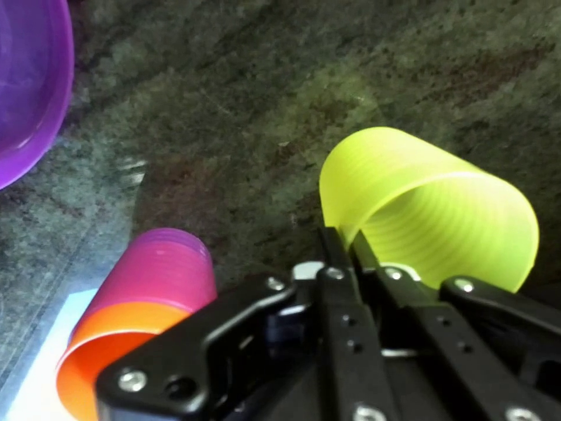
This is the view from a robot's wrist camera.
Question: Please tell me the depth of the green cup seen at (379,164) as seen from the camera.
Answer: about 17.0 centimeters

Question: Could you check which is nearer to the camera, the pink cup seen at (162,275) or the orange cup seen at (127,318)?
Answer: the orange cup

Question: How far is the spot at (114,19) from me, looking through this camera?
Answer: about 21.1 centimeters

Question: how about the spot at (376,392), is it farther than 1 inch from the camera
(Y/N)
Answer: Y

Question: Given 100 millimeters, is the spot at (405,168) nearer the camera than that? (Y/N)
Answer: N

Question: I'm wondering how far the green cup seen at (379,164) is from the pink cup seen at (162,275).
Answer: about 11.9 centimeters

